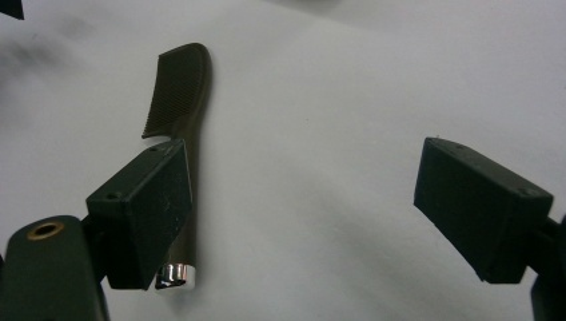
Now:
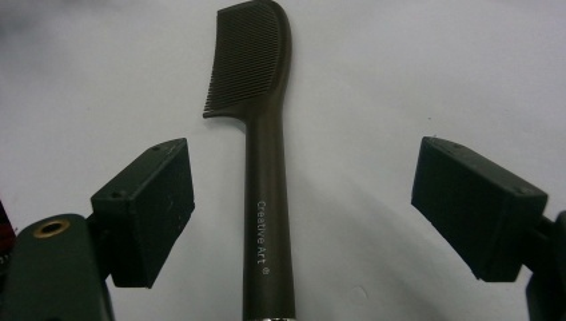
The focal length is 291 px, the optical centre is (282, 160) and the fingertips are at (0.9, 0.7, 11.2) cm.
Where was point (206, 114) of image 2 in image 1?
[144, 135]
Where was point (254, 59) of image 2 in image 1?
[182, 89]
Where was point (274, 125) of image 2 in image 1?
[191, 138]
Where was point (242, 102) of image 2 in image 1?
[170, 123]
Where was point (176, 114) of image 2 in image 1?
[123, 138]
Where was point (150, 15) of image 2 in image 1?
[105, 63]
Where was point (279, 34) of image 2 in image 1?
[202, 67]
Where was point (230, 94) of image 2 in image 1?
[163, 118]
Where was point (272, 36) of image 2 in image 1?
[197, 70]
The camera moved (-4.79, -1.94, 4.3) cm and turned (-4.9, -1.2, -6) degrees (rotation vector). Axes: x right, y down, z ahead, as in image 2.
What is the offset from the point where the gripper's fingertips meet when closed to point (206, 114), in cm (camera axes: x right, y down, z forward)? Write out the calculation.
Match in image 1: (144, 135)
Lens distortion: small
Without the rotation = (144, 135) rotated by (4.9, 1.2, 6) degrees = (154, 96)
Disparity in x = 154 - 206 = -52 px
Pixels from centre = 154 - 282 = -128 px
Depth = (focal length × move right - pixels from centre × move ahead) / disparity = (291 × (-4.79) - (-128) × 4.3) / (-52) = (-1393.89 - (-550.4)) / (-52) = -843.49 / (-52) = 16.2 cm
Right of the camera = (x - centre x) × depth / focal length = (206 - 282) × 16.2 / 291 = -4.2 cm
Down from the camera = (y - centre y) × depth / focal length = (114 - 160) × 16.2 / 291 = -2.6 cm
From the fingertips = (right, down, depth) - fingertips = (-4.2, -2.6, 16.2) - (0.9, 0.7, 11.2) = (-5.1, -3.3, 5.0) cm
Between the fingers? no
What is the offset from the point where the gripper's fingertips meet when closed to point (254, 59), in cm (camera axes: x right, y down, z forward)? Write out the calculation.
Match in image 1: (182, 89)
Lens distortion: small
Without the rotation = (182, 89) rotated by (4.9, 1.2, 6) degrees = (196, 53)
Disparity in x = 196 - 254 = -58 px
Pixels from centre = 196 - 282 = -86 px
Depth = (focal length × move right - pixels from centre × move ahead) / disparity = (291 × (-4.79) - (-86) × 4.3) / (-58) = (-1393.89 - (-369.8)) / (-58) = -1024.09 / (-58) = 17.7 cm
Right of the camera = (x - centre x) × depth / focal length = (254 - 282) × 17.7 / 291 = -1.7 cm
Down from the camera = (y - centre y) × depth / focal length = (59 - 160) × 17.7 / 291 = -6.1 cm
From the fingertips = (right, down, depth) - fingertips = (-1.7, -6.1, 17.7) - (0.9, 0.7, 11.2) = (-2.6, -6.8, 6.5) cm
Between the fingers? no
